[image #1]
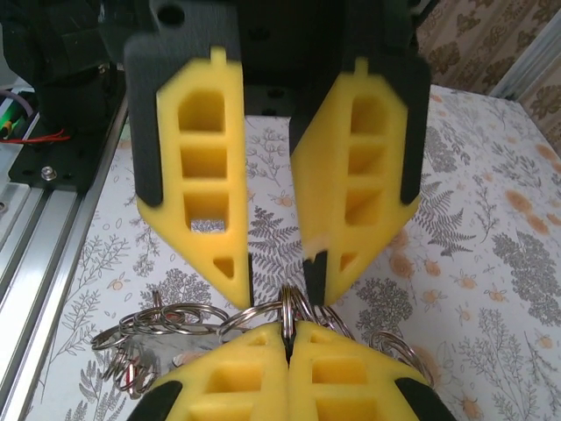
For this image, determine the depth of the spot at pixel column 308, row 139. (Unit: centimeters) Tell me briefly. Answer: Depth: 11.6 cm.
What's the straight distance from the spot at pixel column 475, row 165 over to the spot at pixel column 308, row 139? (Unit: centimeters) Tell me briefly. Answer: I'd say 50.2 cm.
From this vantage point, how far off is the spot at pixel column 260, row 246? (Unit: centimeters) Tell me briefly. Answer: Roughly 35.0 cm.
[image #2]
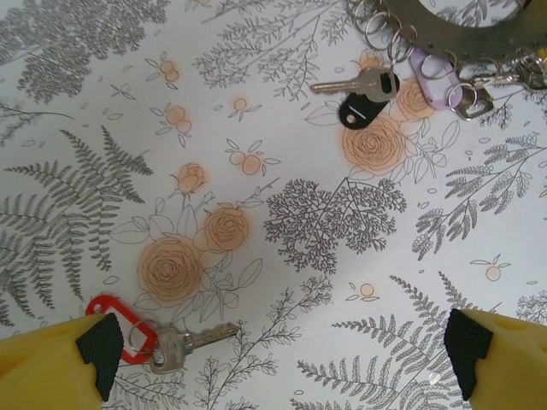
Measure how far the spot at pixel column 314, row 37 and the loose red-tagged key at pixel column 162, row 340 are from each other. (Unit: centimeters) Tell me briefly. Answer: About 21.6 cm.
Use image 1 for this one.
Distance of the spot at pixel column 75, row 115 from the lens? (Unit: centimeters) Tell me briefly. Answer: It's about 35.2 cm away.
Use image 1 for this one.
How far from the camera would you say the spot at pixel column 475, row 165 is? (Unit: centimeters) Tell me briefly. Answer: The depth is 52.4 cm.
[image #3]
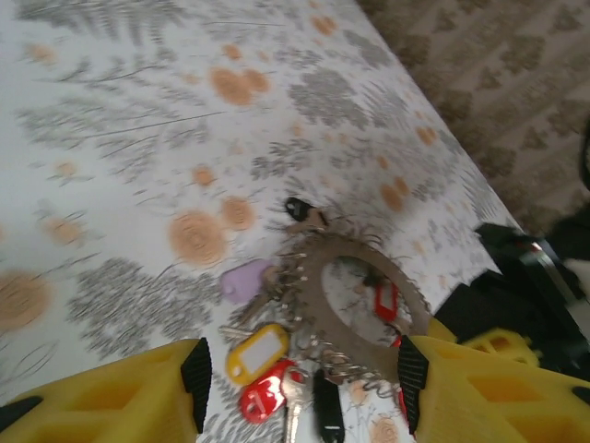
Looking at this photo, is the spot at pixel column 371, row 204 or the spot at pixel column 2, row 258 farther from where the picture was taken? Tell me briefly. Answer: The spot at pixel column 371, row 204.
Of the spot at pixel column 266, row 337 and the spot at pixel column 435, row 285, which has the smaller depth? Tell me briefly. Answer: The spot at pixel column 266, row 337 is nearer.
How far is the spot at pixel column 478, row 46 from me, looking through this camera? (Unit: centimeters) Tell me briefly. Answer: Around 66.4 cm.
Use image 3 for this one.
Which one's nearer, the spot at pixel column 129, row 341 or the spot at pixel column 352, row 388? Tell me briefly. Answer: Pretty sure it's the spot at pixel column 129, row 341.
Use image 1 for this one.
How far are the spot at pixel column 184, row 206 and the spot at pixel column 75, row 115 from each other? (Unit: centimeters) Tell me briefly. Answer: Just about 34.4 cm.
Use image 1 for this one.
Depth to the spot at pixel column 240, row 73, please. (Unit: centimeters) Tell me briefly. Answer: 8.1 cm or so.
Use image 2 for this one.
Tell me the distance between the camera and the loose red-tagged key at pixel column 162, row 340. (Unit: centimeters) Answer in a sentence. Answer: The loose red-tagged key at pixel column 162, row 340 sits about 18.9 cm away.
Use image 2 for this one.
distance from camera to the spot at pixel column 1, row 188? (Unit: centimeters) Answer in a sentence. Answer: The spot at pixel column 1, row 188 sits about 21.4 cm away.
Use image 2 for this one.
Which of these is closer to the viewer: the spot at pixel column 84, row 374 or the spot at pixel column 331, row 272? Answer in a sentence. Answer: The closer one is the spot at pixel column 84, row 374.
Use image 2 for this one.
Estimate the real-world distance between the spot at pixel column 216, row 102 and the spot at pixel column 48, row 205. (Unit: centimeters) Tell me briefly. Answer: I'd say 12.6 cm.
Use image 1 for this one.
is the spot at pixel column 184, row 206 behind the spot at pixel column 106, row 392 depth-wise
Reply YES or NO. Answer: NO
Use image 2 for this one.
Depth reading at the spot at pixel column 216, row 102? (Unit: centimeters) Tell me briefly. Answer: 21.9 cm or so.
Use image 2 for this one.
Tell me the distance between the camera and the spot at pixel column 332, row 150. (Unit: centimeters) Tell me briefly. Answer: It's 20.9 cm away.
